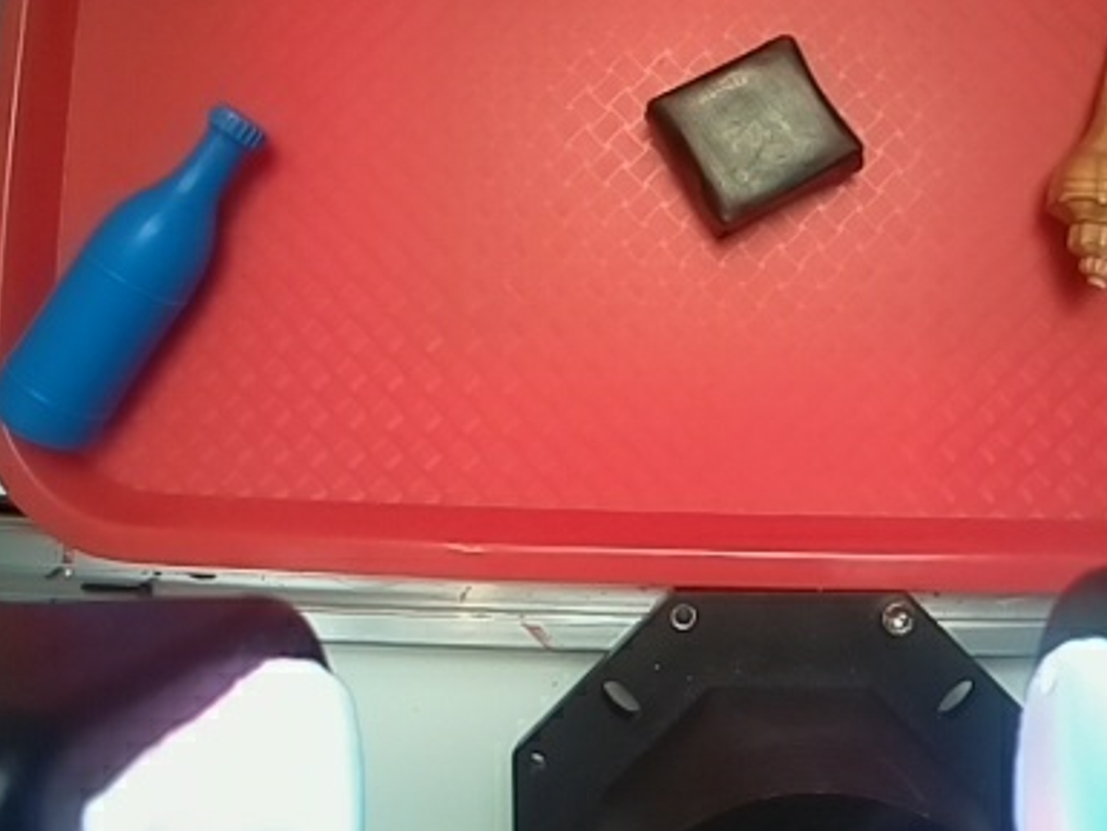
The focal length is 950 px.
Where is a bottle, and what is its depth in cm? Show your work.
Position in the image: (58, 389)
Endpoints: (24, 438), (242, 116)
Size in pixels = √((242 − 24)² + (438 − 116)²) = 389 px
Physical size ≈ 12.0 cm
Depth = focal length × physical size / size in pixels = 950 × 12.0 / 389 = 29.3 cm
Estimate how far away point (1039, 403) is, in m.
0.30
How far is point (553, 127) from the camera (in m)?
0.31
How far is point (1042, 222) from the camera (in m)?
0.31
